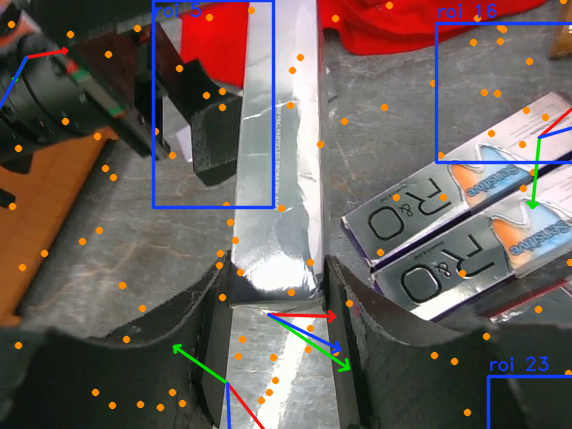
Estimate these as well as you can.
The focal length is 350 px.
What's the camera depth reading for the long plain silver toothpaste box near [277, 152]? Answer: Roughly 14.7 centimetres from the viewpoint.
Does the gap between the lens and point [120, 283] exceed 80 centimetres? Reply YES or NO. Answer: NO.
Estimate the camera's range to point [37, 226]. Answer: The depth is 38.4 centimetres.
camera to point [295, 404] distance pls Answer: Its depth is about 28.2 centimetres.
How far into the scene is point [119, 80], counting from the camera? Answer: I'd estimate 16.1 centimetres.
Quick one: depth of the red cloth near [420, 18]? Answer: About 34.7 centimetres.
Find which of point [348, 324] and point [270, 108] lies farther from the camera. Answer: point [270, 108]
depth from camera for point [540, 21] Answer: 32.6 centimetres from the camera.
